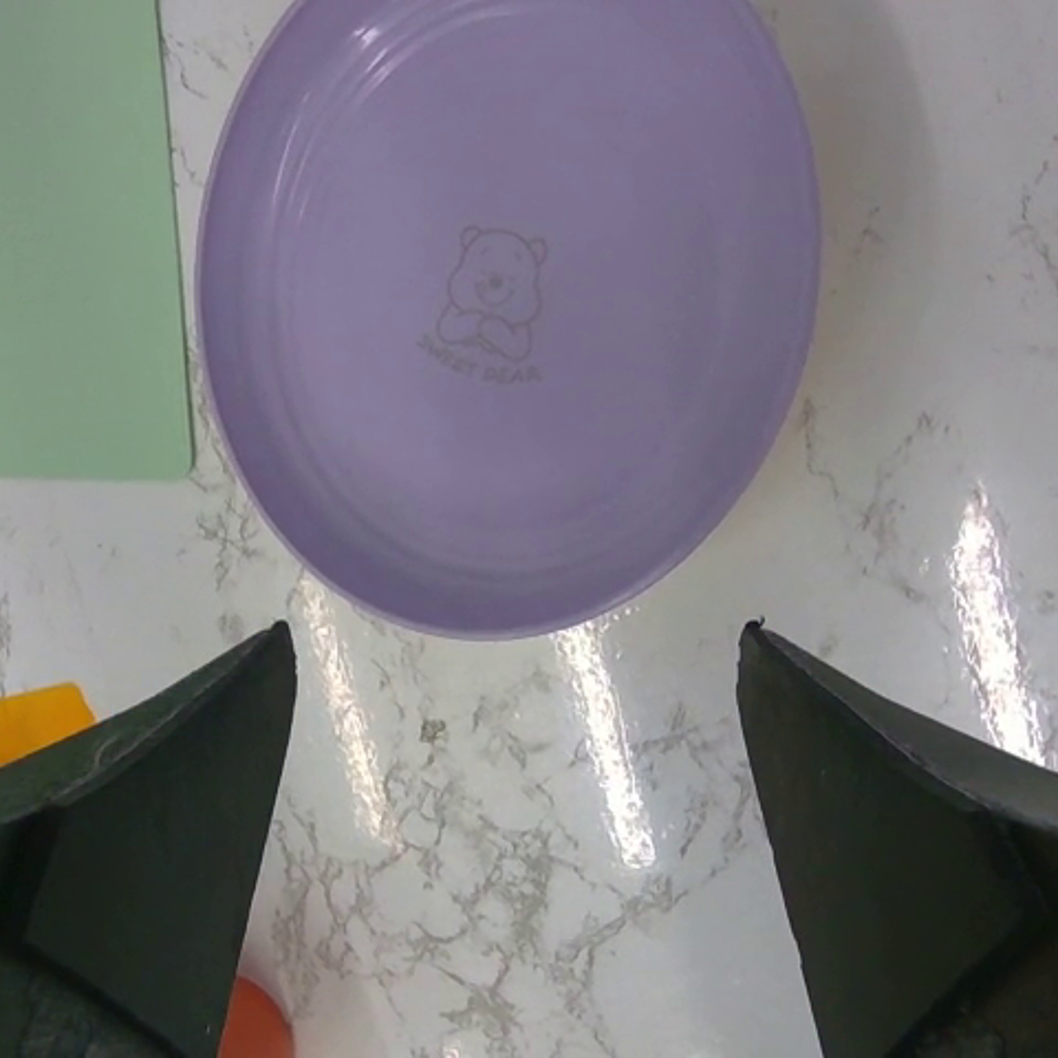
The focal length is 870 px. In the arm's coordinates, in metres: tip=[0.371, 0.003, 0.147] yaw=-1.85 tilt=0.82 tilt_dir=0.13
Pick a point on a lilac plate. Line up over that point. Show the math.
Lilac plate: at (508, 287)
Where the gripper would land: (637, 575)
Gap right in the picture ≈ -0.053 m
Gap up in the picture ≈ 0.080 m
Picture right, in the arm's axes = (cos(yaw), sin(yaw)) = (cos(-1.85), sin(-1.85)) = (-0.276, -0.961)
Picture up, in the arm's axes = (-sin(yaw), cos(yaw)) = (0.961, -0.276)
Move = gap right * picture right + gap up * picture up = -0.053 * (-0.276, -0.961) + 0.080 * (0.961, -0.276) = (0.092, 0.029) m
Target = tip + move = (0.371, 0.003) + (0.092, 0.029) = (0.463, 0.032) m
Length of the move = sqrt(0.092^2 + 0.029^2) = 0.096 m
Lined up before moving (within 0.02 m)? 0.096 >= 0.02, so no
